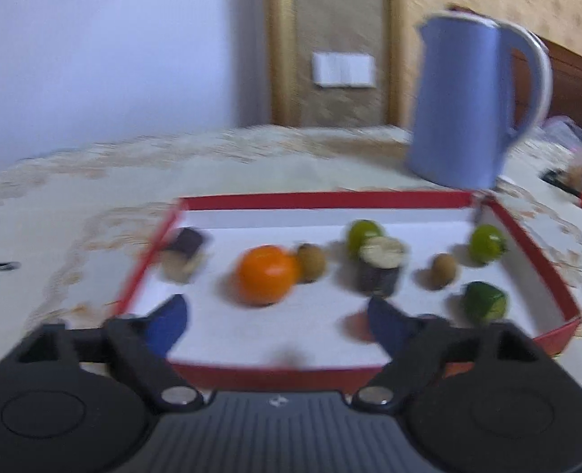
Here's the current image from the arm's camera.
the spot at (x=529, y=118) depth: 32 cm
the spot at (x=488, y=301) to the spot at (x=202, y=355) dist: 19 cm
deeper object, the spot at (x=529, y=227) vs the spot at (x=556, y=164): the spot at (x=556, y=164)
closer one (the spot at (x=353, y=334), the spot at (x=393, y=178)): the spot at (x=353, y=334)
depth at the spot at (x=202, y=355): 20 cm
